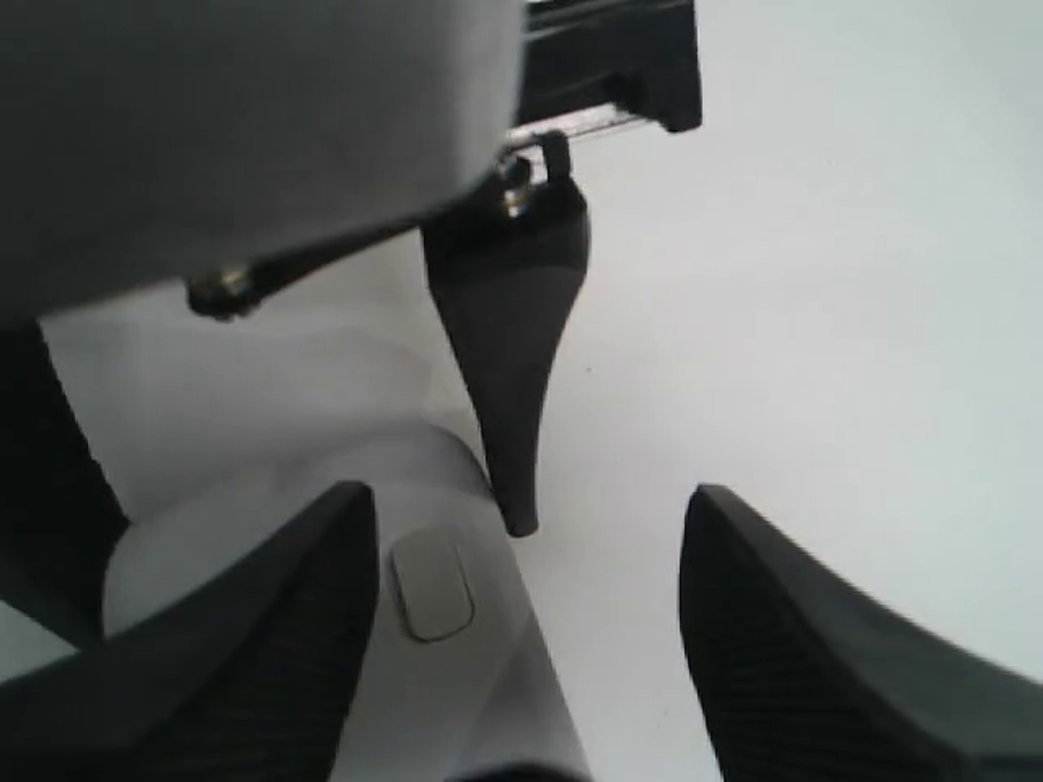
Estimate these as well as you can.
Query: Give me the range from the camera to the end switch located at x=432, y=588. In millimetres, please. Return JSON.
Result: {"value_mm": 145}
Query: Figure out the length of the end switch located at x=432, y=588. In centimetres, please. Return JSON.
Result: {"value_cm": 1.9}
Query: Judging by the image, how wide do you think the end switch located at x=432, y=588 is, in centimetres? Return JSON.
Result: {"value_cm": 1.2}
